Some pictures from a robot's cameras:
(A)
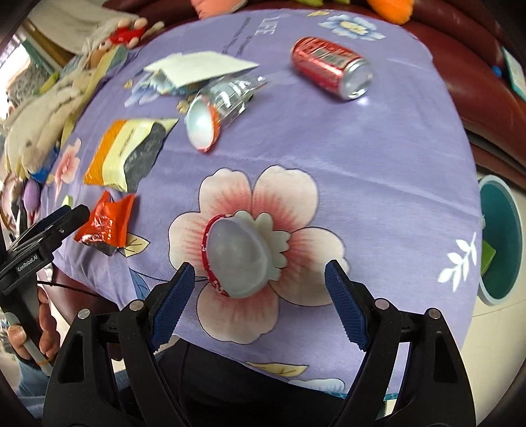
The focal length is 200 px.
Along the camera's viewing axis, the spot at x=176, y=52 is 32.4 centimetres out.
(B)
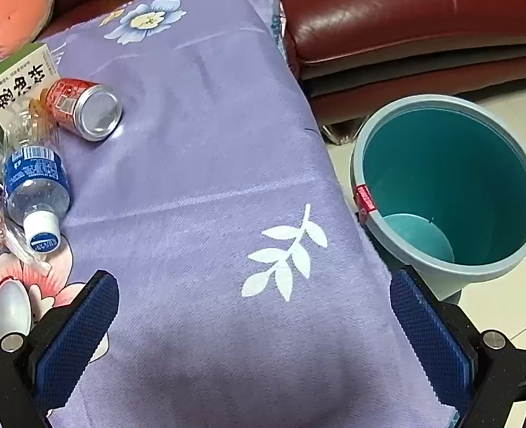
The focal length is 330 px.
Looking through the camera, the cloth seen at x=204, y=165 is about 27.0 centimetres away.
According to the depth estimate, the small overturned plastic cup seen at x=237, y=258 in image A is 15.7 centimetres from the camera.
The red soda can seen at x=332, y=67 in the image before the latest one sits 15.9 centimetres from the camera.
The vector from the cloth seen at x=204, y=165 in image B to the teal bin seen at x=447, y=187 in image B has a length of 37.6 centimetres.
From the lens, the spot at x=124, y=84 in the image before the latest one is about 35.3 centimetres away.
